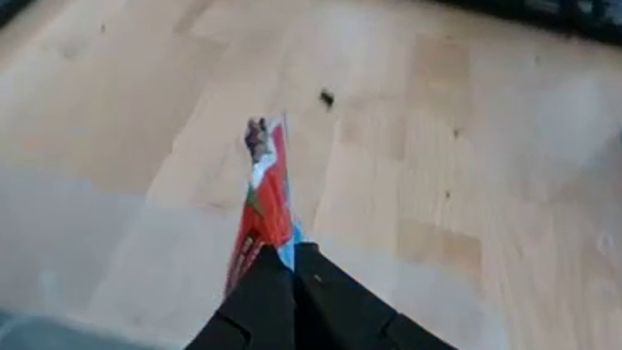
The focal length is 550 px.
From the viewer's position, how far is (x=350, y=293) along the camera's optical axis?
85mm

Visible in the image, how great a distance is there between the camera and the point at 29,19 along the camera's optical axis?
0.38 metres

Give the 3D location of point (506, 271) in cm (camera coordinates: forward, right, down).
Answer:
(31.7, 10.5, 5.2)

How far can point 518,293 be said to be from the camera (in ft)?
1.01

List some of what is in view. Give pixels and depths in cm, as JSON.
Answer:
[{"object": "red-blue bar", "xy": [266, 208], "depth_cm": 10.6}]

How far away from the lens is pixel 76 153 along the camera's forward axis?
0.30m

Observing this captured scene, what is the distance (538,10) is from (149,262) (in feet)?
1.41

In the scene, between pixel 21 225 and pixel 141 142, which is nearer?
pixel 21 225

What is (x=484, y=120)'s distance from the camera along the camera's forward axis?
1.353 feet

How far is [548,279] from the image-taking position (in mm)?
319

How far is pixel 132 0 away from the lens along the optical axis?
0.43 m

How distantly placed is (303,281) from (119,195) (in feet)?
0.74

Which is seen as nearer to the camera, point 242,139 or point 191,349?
point 191,349

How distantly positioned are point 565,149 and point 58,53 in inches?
14.20

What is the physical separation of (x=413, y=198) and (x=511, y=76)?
0.594ft

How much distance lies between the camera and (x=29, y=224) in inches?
10.35

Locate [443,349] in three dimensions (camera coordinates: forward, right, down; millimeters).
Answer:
(69, 16, 21)

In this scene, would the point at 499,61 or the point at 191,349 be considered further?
the point at 499,61
